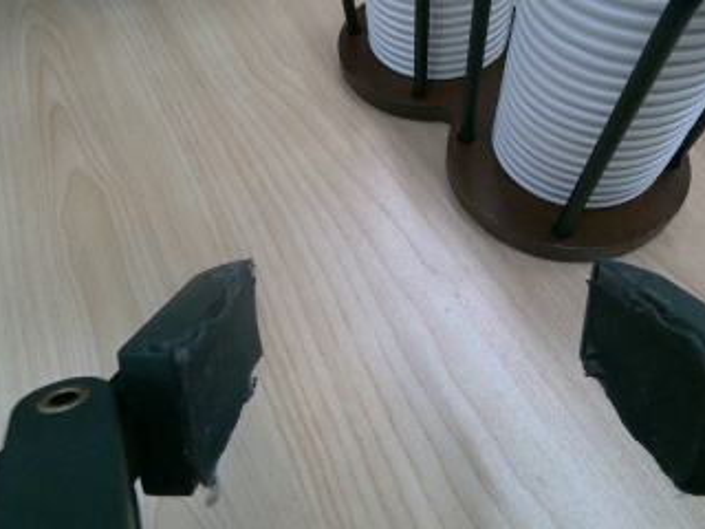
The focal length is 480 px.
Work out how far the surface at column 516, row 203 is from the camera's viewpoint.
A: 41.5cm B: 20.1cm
B
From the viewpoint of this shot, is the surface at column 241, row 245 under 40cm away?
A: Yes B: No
A
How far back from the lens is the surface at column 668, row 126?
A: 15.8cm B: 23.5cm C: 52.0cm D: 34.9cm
A
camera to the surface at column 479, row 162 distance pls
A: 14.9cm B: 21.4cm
B
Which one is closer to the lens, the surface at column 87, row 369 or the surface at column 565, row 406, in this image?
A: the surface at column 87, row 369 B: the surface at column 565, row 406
B
